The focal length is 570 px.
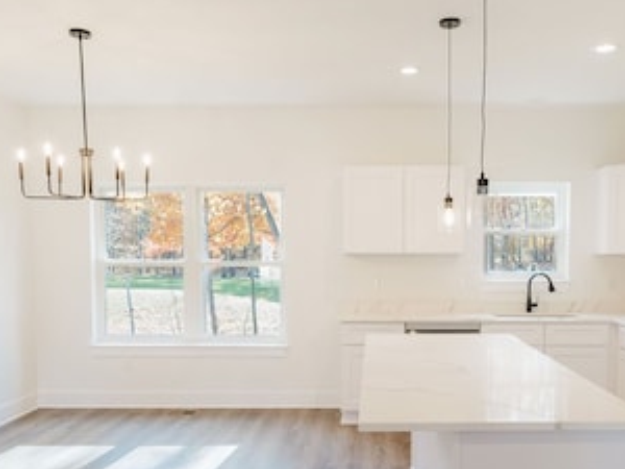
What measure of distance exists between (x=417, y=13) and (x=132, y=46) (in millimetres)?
1873

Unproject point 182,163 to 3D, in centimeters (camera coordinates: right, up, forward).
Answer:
(-115, 62, 548)

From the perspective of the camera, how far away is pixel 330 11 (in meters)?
3.26

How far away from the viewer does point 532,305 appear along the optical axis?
5.03 meters

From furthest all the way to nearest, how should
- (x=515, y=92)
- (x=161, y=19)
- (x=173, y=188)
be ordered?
(x=173, y=188)
(x=515, y=92)
(x=161, y=19)

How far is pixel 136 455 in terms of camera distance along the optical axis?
13.3 ft

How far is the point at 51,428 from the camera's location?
479 cm

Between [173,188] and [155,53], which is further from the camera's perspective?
[173,188]

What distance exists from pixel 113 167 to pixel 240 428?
105 inches

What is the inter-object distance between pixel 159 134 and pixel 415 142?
7.66ft

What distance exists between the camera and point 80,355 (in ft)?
17.9

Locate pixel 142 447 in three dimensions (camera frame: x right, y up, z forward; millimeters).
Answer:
(-1228, -1575, 4227)

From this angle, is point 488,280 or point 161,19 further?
point 488,280

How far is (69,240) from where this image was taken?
18.2ft

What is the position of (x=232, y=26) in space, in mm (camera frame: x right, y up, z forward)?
(-441, 1189, 3536)

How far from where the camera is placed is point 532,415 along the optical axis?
1750mm

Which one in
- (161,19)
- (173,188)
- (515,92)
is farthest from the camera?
(173,188)

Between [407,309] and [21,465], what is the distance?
3217mm

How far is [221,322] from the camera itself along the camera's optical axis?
5.50 meters

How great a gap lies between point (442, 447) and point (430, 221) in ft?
10.3

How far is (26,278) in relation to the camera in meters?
5.45

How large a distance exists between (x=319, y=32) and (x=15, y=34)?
1838 millimetres
